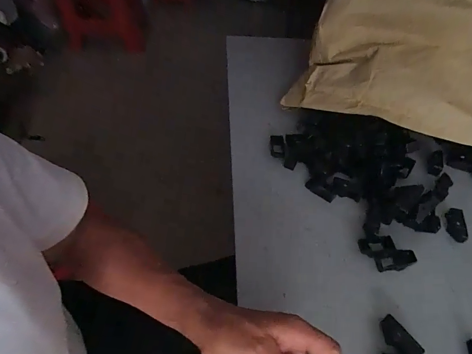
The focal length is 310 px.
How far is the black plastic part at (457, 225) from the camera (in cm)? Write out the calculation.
Edges: (451, 208), (459, 242)
Physical size ≈ 5.3 cm
Apparent size = √((459 − 451)² + (242 − 208)²) = 35 px
Distance = focal length × physical size / apparent size = 310 × 5.3 / 35 = 46.9 cm
